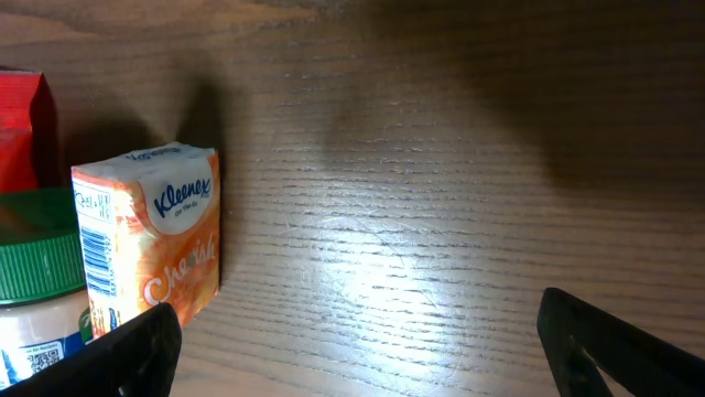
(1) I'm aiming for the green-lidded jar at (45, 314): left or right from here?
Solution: It's left for the green-lidded jar at (45, 314).
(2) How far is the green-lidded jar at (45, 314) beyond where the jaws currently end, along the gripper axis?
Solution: The green-lidded jar at (45, 314): 29 millimetres.
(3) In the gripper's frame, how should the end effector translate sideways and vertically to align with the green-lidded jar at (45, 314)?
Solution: Go 113 millimetres left and 24 millimetres down.
